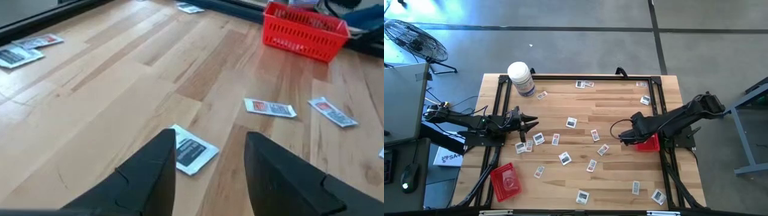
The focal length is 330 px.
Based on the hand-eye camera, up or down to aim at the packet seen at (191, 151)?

Down.

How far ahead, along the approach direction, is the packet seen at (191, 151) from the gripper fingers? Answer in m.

0.188m.

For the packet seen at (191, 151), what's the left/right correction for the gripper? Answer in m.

Left by 0.007m.

